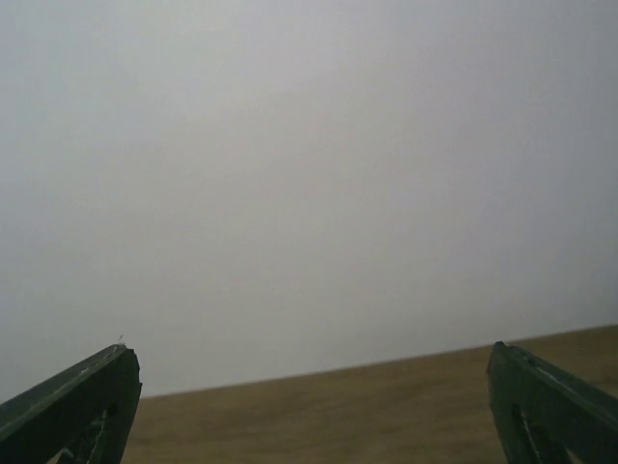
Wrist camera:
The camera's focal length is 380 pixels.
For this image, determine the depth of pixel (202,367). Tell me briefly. Roughly 61.4 centimeters.
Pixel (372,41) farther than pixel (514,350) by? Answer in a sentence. My estimate is 30.5 centimeters.
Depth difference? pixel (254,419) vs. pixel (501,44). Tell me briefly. Roughly 15.6 centimeters farther from the camera.
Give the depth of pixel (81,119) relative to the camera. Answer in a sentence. I'd estimate 47.1 centimeters.
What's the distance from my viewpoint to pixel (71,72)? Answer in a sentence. That's 44.9 centimeters.
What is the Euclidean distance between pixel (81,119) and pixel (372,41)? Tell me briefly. Around 36.6 centimeters, point to point.
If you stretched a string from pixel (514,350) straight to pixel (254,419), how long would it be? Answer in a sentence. It's about 52.2 centimeters.
